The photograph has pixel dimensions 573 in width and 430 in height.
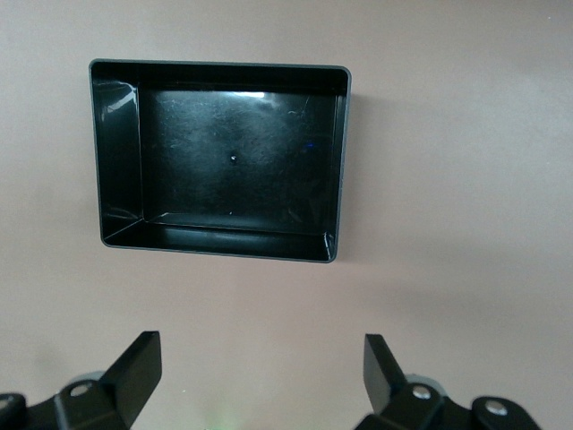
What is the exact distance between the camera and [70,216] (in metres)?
0.576

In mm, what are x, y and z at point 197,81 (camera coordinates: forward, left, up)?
(511, 135, 199)

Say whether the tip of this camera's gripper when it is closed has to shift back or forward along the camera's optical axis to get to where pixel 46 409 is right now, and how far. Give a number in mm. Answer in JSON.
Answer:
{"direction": "back", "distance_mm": 60}

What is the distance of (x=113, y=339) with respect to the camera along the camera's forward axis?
0.619 meters

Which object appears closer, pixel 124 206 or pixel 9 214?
pixel 124 206

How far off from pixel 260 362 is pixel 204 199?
0.983ft

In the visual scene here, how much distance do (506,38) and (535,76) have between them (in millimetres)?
67

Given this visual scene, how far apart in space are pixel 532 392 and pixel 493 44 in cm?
55.7

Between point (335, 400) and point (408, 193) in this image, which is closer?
point (408, 193)

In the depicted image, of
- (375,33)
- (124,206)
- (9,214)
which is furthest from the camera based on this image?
(9,214)

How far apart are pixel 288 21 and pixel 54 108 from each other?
1.272ft

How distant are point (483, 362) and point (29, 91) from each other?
85.3cm

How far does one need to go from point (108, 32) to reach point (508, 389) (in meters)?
0.853

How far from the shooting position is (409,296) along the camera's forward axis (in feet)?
1.830

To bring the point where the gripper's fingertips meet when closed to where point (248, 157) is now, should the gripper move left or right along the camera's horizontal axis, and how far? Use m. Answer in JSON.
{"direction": "left", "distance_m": 0.051}

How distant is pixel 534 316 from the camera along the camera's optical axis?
54.8 cm

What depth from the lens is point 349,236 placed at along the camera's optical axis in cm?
54.5

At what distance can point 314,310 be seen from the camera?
57.6 cm

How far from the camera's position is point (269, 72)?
432mm

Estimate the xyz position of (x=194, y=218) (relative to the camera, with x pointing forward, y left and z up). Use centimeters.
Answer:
(55.8, 15.2, -0.3)

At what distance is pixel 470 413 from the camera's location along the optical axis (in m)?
0.100

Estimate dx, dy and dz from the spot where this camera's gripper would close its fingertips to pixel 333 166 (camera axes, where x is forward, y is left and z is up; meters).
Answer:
(0.356, -0.078, 0.135)

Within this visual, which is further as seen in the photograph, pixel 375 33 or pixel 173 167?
pixel 173 167

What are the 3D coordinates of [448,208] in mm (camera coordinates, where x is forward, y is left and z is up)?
(524, -242, 12)

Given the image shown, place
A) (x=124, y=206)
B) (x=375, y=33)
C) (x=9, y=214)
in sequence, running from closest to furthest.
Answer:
1. (x=375, y=33)
2. (x=124, y=206)
3. (x=9, y=214)

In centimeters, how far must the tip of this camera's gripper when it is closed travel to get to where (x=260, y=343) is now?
46.4

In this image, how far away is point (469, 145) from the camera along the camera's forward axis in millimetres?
502
